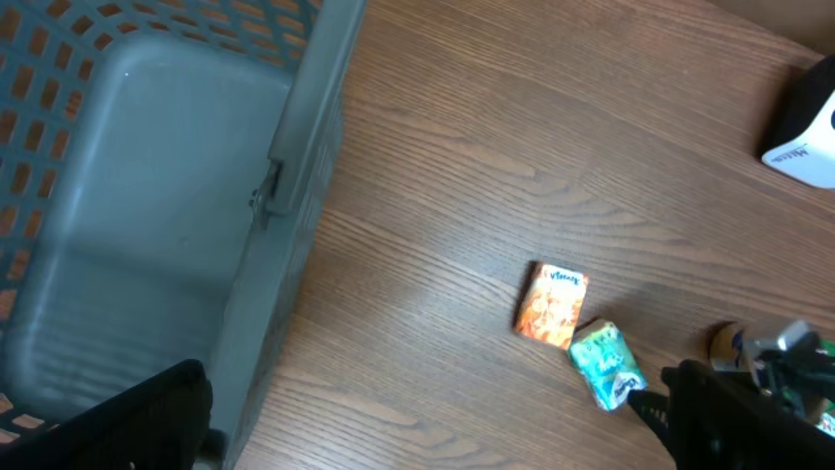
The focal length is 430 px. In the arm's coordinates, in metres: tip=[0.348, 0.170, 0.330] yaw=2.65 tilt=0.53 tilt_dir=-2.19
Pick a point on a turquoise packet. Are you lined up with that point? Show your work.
Turquoise packet: pixel (602, 357)
Spot straight below the gripper: (393, 291)
Offset right in the picture ≈ 0.203 m
Offset up in the picture ≈ -0.061 m
Picture right, in the arm's axes = (cos(yaw), sin(yaw)) = (cos(2.65), sin(2.65)) = (-0.882, 0.472)
Picture up, in the arm's axes = (-sin(yaw), cos(yaw)) = (-0.472, -0.882)
Move = offset right × picture right + offset up × picture up = 0.203 × (-0.882, 0.472) + (-0.061) × (-0.472, -0.882) = (-0.150, 0.150) m
Goal = tip + move = (0.348, 0.170) + (-0.150, 0.150) = (0.198, 0.320) m
Distance to move = √((-0.150)² + 0.150²) = 0.212 m
Lined up (within 0.02 m)? 0.212 ≥ 0.02, so no
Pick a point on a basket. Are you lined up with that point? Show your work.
Basket: pixel (172, 106)
Spot straight below the gripper: (393, 291)
Offset right in the picture ≈ -0.217 m
Offset up in the picture ≈ 0.176 m
Picture right, in the arm's axes = (cos(yaw), sin(yaw)) = (cos(2.65), sin(2.65)) = (-0.882, 0.472)
Picture up, in the arm's axes = (-sin(yaw), cos(yaw)) = (-0.472, -0.882)
Move = offset right × picture right + offset up × picture up = -0.217 × (-0.882, 0.472) + 0.176 × (-0.472, -0.882) = (0.108, -0.258) m
Goal = tip + move = (0.348, 0.170) + (0.108, -0.258) = (0.456, -0.088) m
Distance to move = √(0.108² + (-0.258)²) = 0.280 m
Lined up (within 0.02 m)? 0.280 ≥ 0.02, so no
